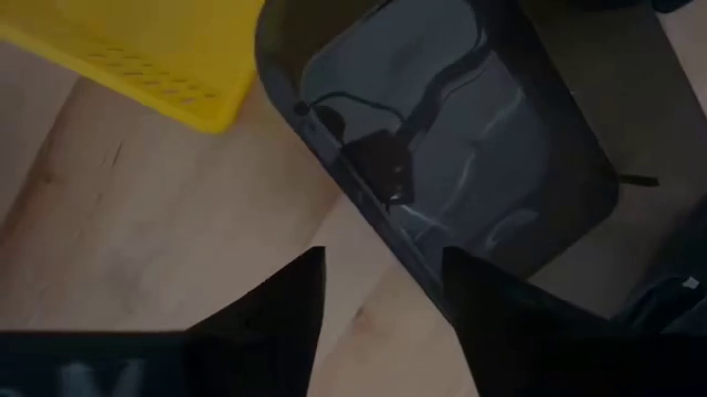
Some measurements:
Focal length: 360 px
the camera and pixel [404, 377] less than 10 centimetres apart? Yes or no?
no
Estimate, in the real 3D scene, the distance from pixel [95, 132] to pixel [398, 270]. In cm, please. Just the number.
17.9
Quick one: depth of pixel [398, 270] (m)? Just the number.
0.216
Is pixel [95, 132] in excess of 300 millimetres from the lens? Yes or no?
no
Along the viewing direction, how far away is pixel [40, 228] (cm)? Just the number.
18.2
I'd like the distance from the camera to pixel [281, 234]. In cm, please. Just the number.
20.2
